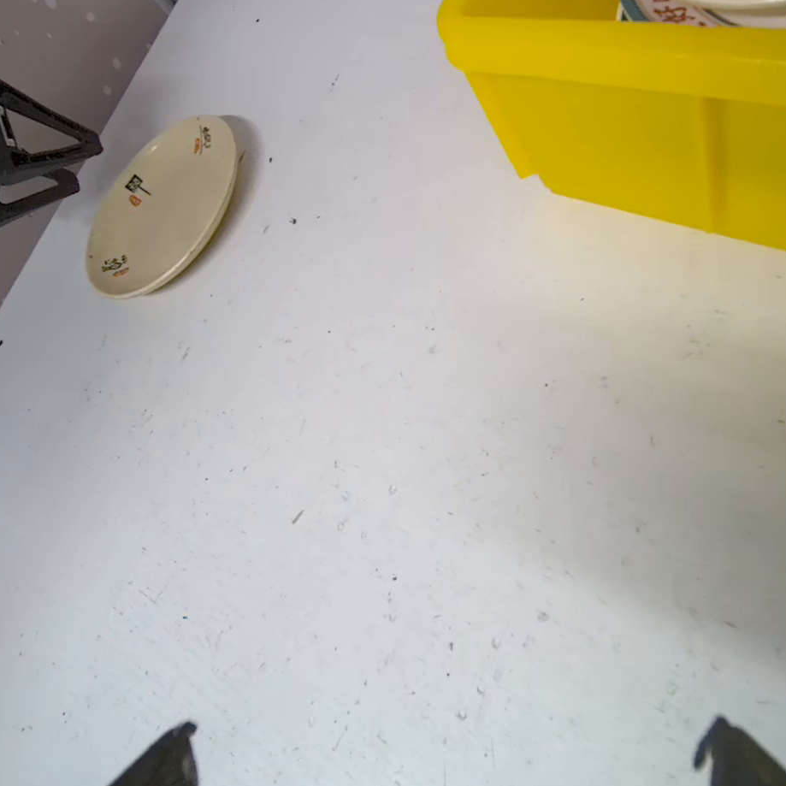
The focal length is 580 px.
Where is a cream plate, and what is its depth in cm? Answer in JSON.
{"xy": [162, 209], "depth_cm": 45.1}
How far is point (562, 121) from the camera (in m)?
0.234
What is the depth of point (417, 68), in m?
0.380
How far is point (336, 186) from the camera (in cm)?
37.4
